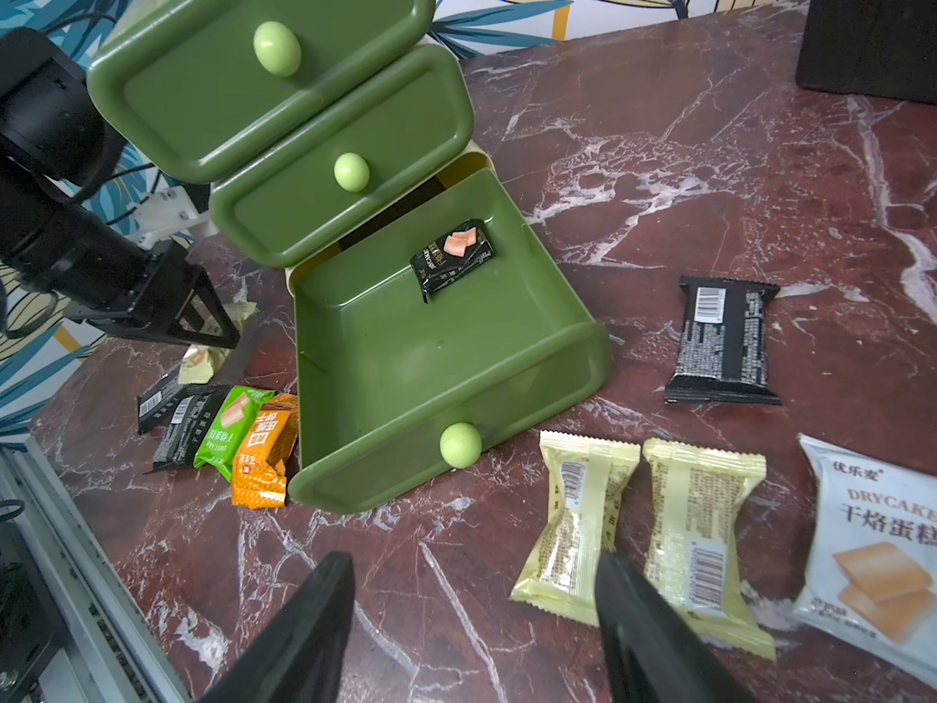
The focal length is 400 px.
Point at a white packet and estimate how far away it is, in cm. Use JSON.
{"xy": [877, 596], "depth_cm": 15.5}
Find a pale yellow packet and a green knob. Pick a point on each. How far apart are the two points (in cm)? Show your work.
Pale yellow packet: pixel (588, 464), depth ≈ 21.4 cm
Green knob: pixel (276, 42), depth ≈ 21.4 cm
Difference across the image ≈ 27.3 cm
Depth difference = 21.4 - 21.4 = 0.0 cm
Straight-line distance = sqrt(difference across the image^2 + depth difference^2) = sqrt(27.3^2 + 0.0^2) = 27.3 cm
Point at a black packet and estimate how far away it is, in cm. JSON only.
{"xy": [721, 362], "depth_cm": 22.3}
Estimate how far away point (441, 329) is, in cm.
32.5
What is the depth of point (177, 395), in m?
0.402
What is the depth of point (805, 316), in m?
0.232
